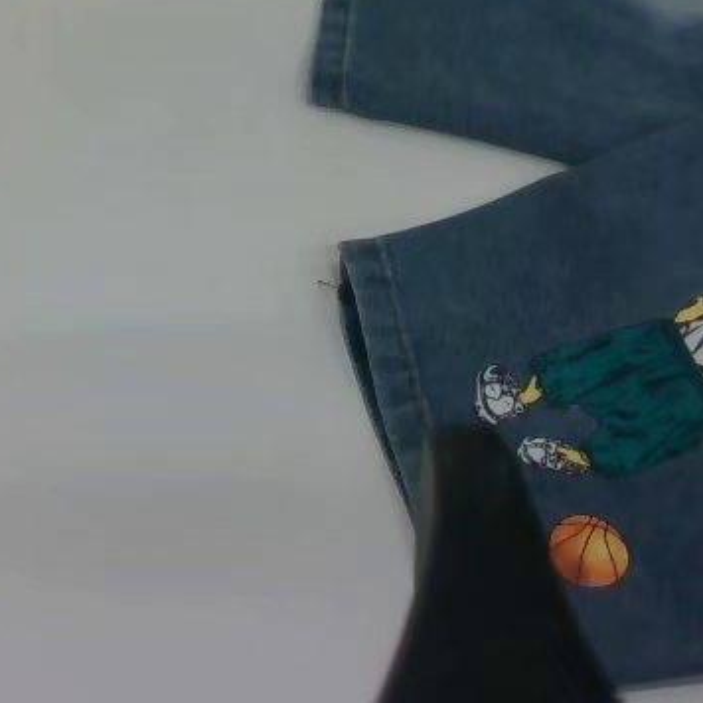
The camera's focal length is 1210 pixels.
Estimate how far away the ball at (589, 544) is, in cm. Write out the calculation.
Actual size ~ 2.6 cm
Opposite edges: (589, 516), (589, 587)
Apparent size = 587 - 516 = 71 px
Depth = focal length * actual size / apparent size = 1210 * 2.6 / 71 = 44.3 cm
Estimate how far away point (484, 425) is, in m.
0.47
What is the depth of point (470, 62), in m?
0.58
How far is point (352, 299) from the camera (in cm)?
50.7
